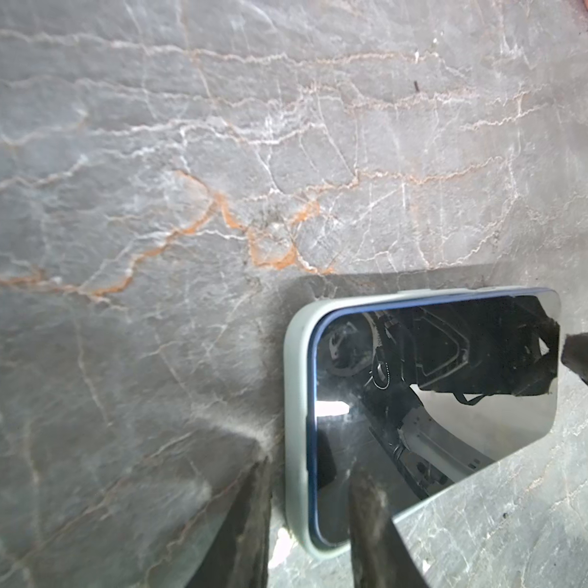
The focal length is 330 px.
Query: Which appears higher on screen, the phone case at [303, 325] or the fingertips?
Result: The phone case at [303, 325]
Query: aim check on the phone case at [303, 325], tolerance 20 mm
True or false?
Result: False
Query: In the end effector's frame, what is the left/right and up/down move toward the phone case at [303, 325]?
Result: Left by 1 mm, up by 37 mm
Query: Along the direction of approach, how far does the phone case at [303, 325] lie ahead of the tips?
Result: 19 mm
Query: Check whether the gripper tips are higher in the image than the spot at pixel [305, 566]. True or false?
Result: True
